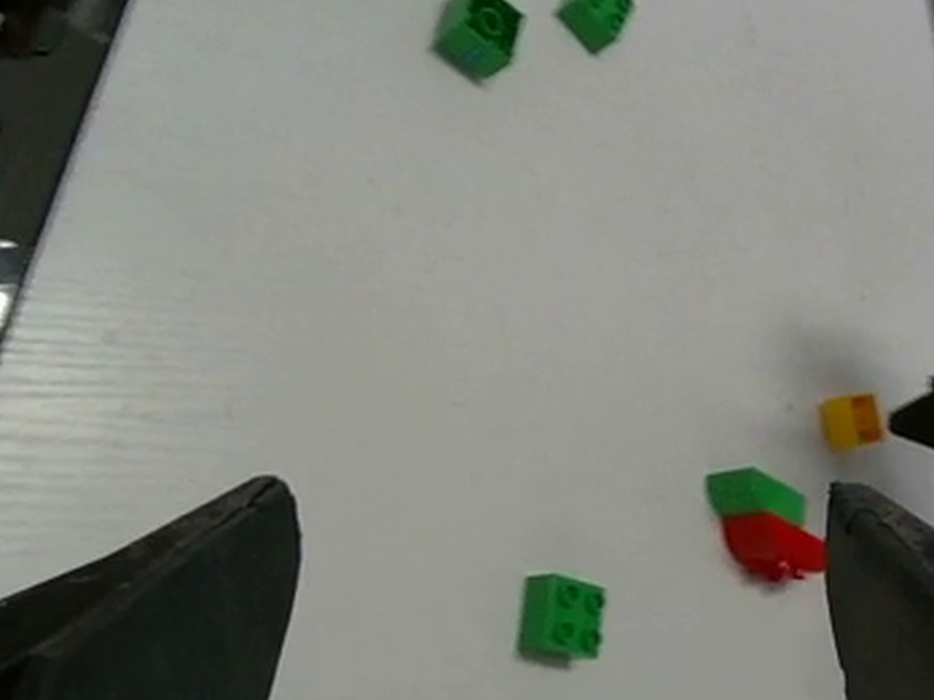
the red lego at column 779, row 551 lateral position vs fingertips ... right: 10.0 centimetres
